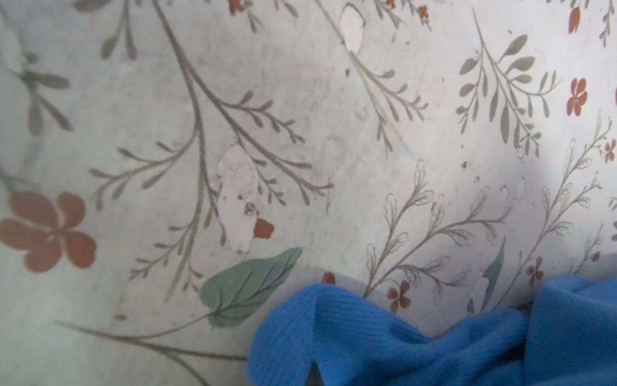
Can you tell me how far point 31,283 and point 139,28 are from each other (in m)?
0.060

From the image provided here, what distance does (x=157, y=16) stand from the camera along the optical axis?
0.229 feet

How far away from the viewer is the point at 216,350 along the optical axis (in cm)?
8.4

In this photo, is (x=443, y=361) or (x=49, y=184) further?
(x=443, y=361)

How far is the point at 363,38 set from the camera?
0.093 metres

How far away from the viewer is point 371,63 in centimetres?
9.6

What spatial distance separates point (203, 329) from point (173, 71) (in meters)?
0.065

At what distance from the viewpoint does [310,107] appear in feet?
0.290

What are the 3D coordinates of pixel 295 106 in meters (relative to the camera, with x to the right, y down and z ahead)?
(-0.004, -0.023, 0.086)

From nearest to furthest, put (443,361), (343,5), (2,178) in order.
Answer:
(2,178) → (343,5) → (443,361)

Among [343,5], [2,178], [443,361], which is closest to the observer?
[2,178]

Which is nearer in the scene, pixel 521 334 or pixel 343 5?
pixel 343 5

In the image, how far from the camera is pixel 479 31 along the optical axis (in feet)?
0.372

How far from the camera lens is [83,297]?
0.069 meters

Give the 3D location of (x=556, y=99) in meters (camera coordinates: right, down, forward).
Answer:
(0.111, -0.039, 0.138)

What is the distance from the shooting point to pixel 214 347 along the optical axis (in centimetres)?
8.4

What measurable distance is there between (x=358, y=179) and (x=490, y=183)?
2.59 inches

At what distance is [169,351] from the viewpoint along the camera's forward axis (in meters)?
0.079

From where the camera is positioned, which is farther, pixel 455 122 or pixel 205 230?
pixel 455 122

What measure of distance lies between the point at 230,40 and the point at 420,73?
64 millimetres

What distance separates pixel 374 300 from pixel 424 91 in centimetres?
7.1

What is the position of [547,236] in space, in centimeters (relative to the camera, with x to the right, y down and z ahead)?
(11.7, 2.0, 14.9)

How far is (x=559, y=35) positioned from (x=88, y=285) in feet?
0.628
